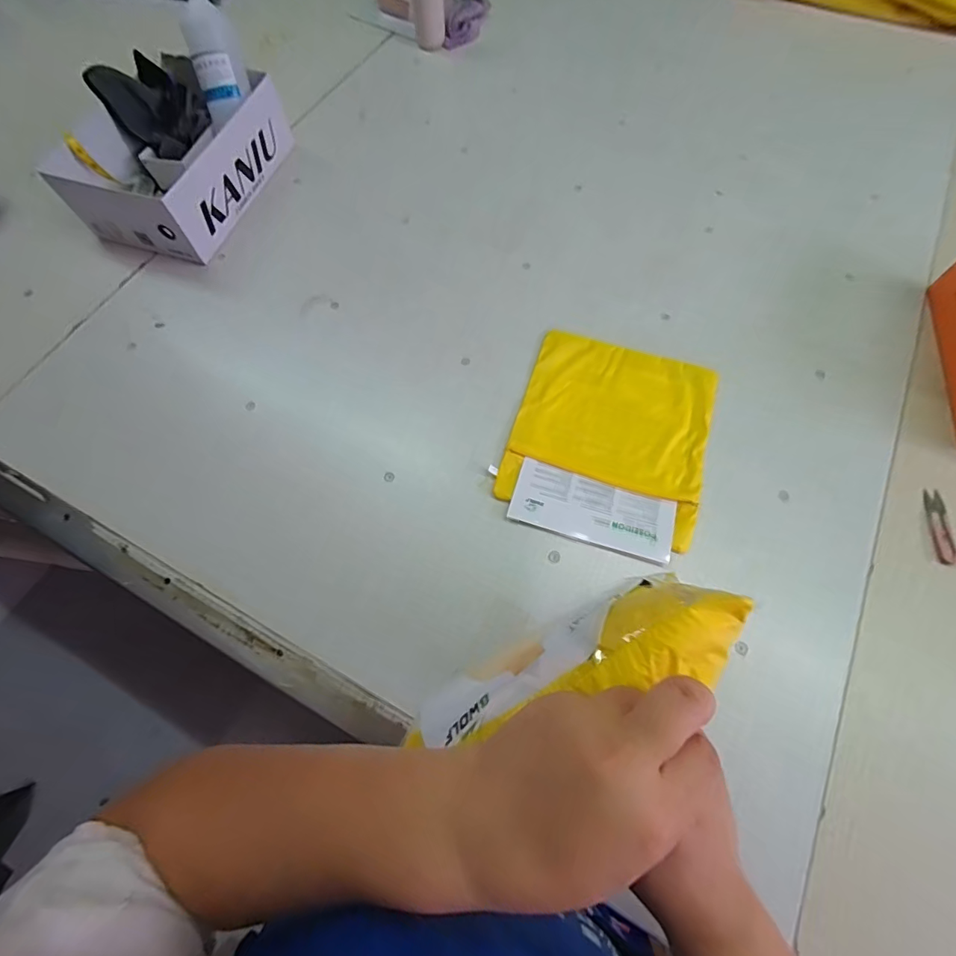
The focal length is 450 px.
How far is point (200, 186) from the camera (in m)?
0.751
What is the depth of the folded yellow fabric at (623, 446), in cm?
63.9
